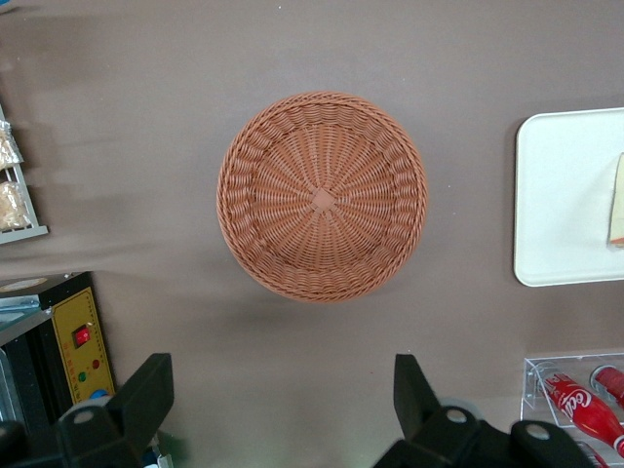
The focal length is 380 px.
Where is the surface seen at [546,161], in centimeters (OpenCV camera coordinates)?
(35.2, -11.8, 57.0)

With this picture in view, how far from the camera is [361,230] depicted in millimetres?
577

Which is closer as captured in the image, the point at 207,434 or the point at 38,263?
the point at 38,263

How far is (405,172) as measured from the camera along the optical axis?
53.4cm

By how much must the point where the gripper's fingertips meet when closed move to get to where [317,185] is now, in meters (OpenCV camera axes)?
(0.016, -0.132, 0.403)

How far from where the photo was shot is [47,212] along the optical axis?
22.82 inches

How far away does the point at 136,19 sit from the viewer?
0.531m

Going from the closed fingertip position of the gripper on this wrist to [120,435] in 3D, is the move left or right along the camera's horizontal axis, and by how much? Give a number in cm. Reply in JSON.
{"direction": "left", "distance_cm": 4.1}

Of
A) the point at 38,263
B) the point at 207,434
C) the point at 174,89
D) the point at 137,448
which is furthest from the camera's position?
the point at 207,434

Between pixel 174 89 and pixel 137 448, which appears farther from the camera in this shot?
pixel 174 89

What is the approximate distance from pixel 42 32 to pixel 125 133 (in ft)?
0.562

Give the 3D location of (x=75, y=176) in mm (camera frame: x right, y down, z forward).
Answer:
(-363, -94, 570)

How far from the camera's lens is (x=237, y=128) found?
559 millimetres

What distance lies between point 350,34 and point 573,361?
637 millimetres

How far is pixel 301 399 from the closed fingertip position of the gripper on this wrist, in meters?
0.528

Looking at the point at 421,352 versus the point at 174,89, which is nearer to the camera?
the point at 174,89

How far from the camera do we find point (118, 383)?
2.083 feet

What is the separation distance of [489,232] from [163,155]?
51.6 centimetres

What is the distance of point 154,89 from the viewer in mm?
548

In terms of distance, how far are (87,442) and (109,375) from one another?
61.3 cm

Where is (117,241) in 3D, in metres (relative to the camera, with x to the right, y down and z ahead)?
(-0.309, 0.003, 0.589)

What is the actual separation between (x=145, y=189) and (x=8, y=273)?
0.264 m

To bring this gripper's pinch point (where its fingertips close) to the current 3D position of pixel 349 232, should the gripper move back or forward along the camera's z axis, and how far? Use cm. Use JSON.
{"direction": "forward", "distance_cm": 41.5}

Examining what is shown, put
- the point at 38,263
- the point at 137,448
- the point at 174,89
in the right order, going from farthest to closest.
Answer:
1. the point at 38,263
2. the point at 174,89
3. the point at 137,448

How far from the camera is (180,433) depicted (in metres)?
0.654

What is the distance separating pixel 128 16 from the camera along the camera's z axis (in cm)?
53.0

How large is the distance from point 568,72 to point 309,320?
53.8 cm
